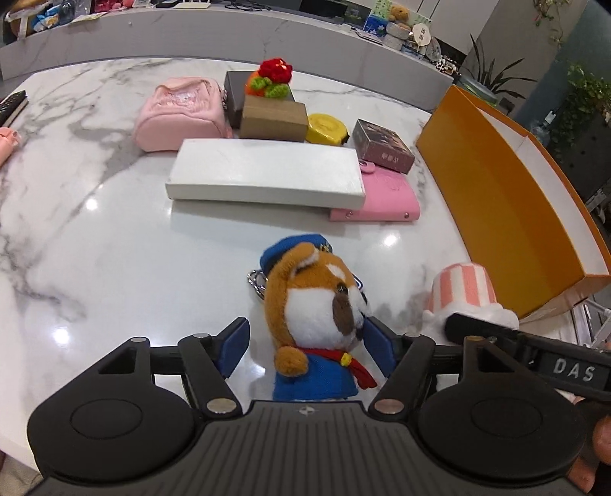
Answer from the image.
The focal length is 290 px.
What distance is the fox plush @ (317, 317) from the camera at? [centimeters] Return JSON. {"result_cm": 13.2}
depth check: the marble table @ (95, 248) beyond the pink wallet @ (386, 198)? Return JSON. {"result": false}
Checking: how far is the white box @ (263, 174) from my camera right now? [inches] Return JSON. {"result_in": 8.2}
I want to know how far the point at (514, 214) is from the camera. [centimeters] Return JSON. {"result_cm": 22.2}
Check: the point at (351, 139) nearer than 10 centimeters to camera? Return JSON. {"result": false}
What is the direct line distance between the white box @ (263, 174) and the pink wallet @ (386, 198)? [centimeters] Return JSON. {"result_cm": 12.1}
